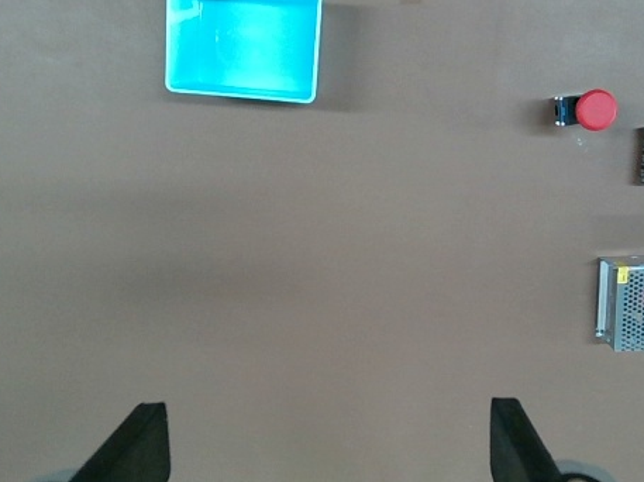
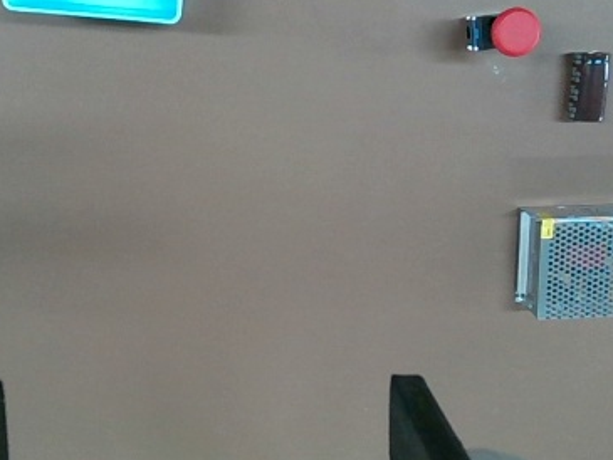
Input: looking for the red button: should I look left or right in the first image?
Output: right
